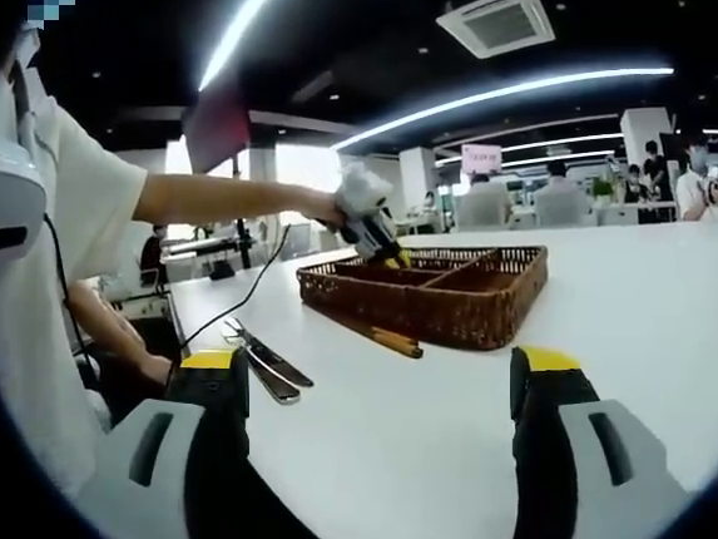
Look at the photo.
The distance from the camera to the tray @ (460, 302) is 22.1 centimetres.
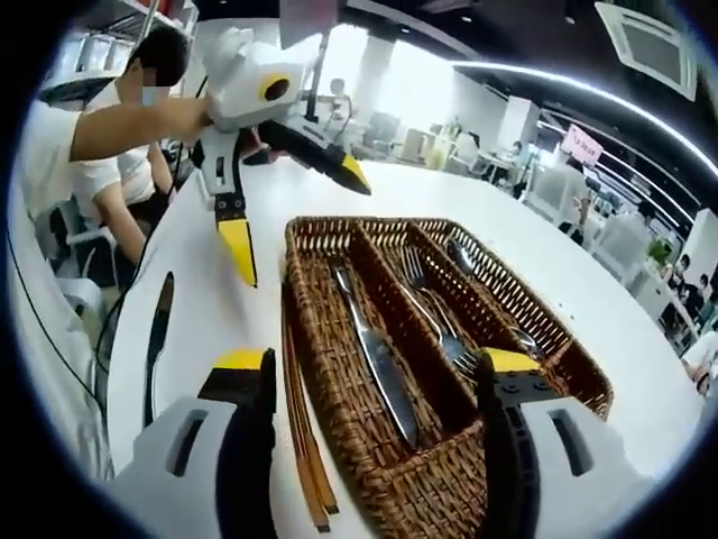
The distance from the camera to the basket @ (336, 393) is 11.4 centimetres.
